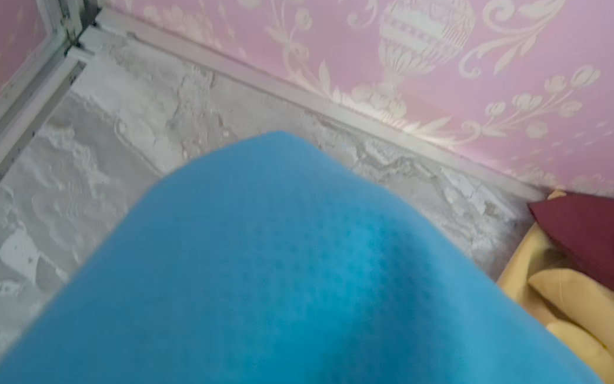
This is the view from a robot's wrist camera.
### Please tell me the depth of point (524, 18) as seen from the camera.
around 31.3 cm

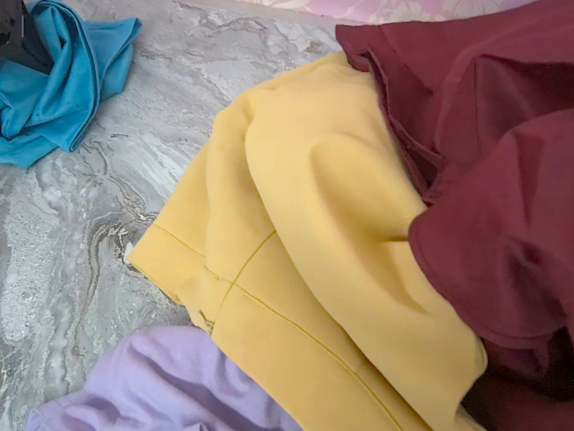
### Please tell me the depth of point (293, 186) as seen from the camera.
around 22.7 cm

